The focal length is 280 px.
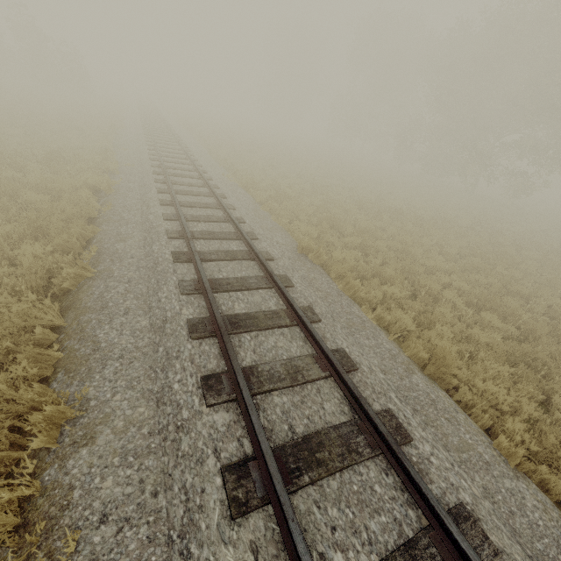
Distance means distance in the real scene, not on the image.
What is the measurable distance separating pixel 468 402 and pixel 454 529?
10.0 feet

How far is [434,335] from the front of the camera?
6.33m

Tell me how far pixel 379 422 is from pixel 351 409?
1.48 feet

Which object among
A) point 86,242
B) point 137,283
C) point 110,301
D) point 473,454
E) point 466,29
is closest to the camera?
point 473,454

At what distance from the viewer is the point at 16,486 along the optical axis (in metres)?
2.81

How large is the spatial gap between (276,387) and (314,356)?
0.95 meters

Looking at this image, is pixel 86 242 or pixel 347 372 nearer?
pixel 347 372

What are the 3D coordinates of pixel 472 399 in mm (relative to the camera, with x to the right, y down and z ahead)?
(3674, 2268, 5355)

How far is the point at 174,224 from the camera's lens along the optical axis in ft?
26.2

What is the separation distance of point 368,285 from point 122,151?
14392 millimetres

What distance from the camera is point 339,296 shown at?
6859 millimetres

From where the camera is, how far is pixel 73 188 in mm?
9453

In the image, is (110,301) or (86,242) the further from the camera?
(86,242)

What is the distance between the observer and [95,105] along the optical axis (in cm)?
2805

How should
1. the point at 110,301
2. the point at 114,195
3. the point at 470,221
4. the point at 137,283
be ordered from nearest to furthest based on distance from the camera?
the point at 110,301 → the point at 137,283 → the point at 114,195 → the point at 470,221

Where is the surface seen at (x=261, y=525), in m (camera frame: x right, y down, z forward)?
(-0.18, 2.36, 2.71)

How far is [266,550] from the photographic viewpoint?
2564 millimetres

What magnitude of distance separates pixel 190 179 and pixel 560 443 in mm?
13604

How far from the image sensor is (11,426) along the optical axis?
11.7ft

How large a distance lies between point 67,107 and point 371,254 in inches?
1073

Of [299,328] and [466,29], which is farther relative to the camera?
[466,29]
